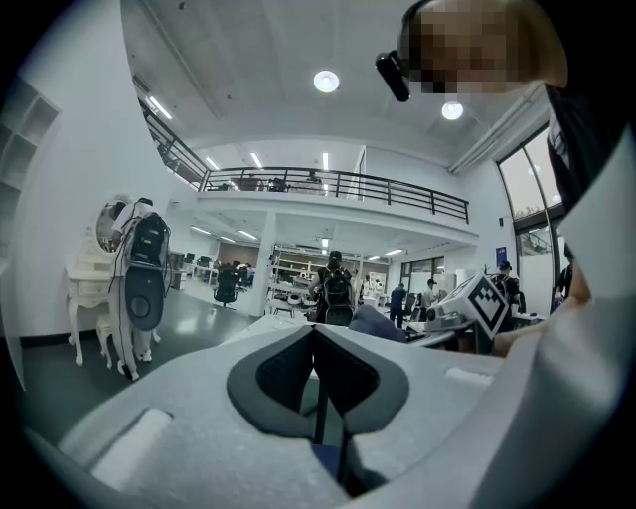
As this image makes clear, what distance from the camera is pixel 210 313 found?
8.284 ft

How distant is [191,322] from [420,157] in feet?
22.716

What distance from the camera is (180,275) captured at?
4.049 m

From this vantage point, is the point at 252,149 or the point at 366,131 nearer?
the point at 366,131

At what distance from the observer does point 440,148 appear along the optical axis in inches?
133.65

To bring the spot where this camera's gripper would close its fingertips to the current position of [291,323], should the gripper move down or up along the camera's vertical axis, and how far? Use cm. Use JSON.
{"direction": "down", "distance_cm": 49.3}

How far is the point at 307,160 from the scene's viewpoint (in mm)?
5502

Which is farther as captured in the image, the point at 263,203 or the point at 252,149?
the point at 252,149

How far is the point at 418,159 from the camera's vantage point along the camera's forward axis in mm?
3700

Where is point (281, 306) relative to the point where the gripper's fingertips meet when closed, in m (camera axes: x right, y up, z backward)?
(-0.777, -1.146, -3.032)

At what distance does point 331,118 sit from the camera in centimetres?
341.3

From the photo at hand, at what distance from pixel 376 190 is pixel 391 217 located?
81.6 centimetres

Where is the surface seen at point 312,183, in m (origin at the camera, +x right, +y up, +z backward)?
(-0.102, 1.671, -3.447)

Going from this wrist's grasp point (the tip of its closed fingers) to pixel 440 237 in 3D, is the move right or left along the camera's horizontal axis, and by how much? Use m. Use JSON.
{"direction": "right", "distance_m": 3.014}

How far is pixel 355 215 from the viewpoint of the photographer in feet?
10.148

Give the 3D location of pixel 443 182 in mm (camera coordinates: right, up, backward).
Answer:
(3937, 2169, -3586)

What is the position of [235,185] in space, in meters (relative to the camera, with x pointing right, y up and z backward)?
(-2.283, 1.872, -3.697)

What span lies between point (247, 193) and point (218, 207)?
929 mm

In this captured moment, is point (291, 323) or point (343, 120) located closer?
point (291, 323)

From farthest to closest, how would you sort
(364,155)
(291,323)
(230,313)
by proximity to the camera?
(364,155), (230,313), (291,323)

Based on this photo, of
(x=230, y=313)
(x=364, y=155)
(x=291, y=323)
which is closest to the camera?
(x=291, y=323)

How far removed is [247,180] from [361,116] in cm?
369.4

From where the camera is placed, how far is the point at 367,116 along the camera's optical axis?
3330mm

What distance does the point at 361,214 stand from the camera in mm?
3090

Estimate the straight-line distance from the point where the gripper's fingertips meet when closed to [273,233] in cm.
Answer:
320.0

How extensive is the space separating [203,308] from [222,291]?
826 millimetres

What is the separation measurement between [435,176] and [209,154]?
30.012 feet
